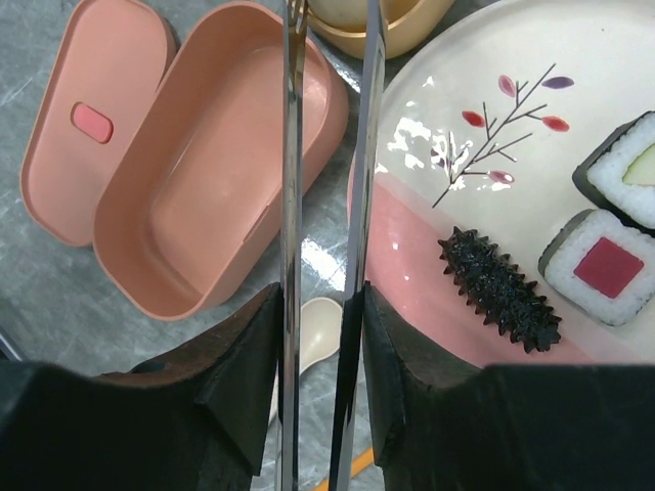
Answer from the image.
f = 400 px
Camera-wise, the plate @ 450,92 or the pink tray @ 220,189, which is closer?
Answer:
plate
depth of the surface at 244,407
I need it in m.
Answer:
0.092
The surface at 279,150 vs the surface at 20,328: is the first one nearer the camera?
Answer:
yes
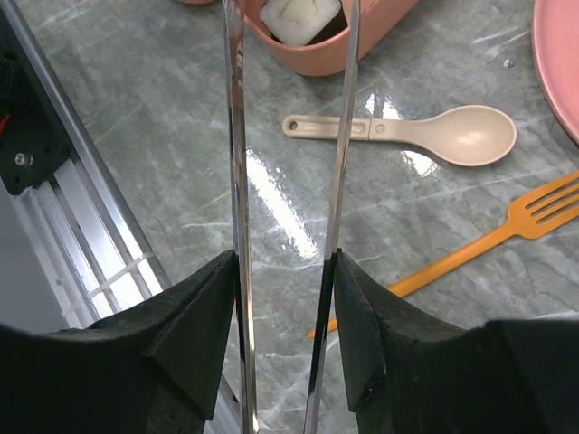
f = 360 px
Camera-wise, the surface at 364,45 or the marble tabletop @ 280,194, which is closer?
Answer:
surface at 364,45
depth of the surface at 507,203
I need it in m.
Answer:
0.195
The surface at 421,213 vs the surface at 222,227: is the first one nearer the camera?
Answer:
yes
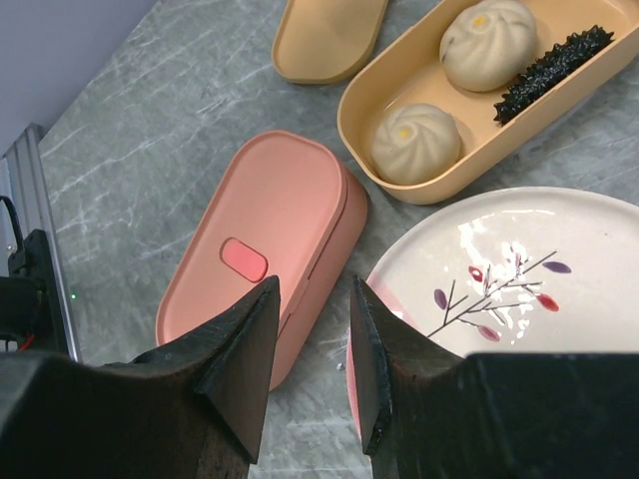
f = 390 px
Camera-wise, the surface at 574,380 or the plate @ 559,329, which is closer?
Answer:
surface at 574,380
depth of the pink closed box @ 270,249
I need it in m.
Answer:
0.265
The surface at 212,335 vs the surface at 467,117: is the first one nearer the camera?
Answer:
yes
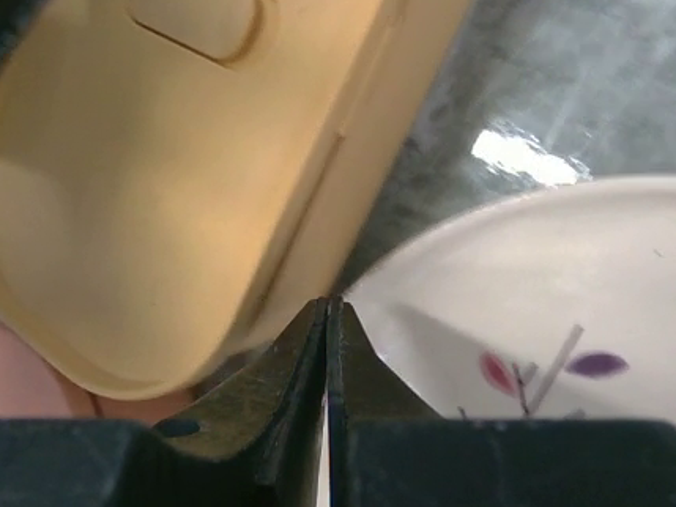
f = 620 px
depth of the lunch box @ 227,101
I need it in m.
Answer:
0.142
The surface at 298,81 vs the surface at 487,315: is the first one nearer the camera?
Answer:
yes
